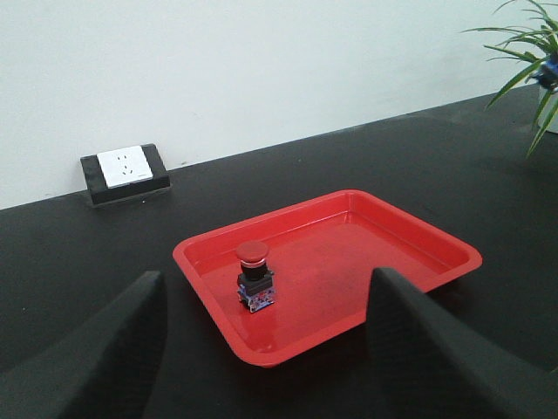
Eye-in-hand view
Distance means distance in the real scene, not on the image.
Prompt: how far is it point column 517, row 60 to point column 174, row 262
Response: 1294mm

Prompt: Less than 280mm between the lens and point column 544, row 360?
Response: No

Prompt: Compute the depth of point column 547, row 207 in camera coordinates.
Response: 693mm

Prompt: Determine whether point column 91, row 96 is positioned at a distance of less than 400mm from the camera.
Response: No

